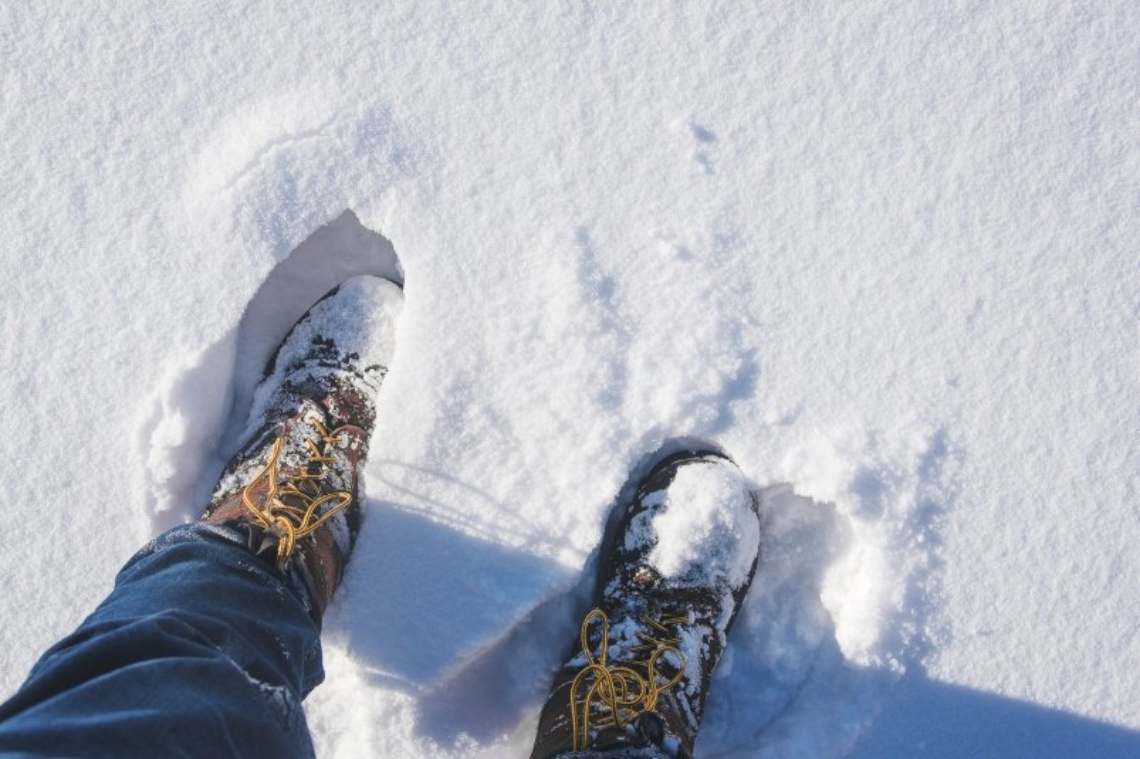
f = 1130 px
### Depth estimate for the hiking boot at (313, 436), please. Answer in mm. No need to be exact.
Approx. 597 millimetres.

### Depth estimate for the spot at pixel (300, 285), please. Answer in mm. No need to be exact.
Approx. 617 millimetres.

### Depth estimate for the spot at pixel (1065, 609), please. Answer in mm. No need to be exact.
Approx. 573 millimetres.

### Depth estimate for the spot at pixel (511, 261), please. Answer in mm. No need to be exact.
Approx. 580 millimetres.

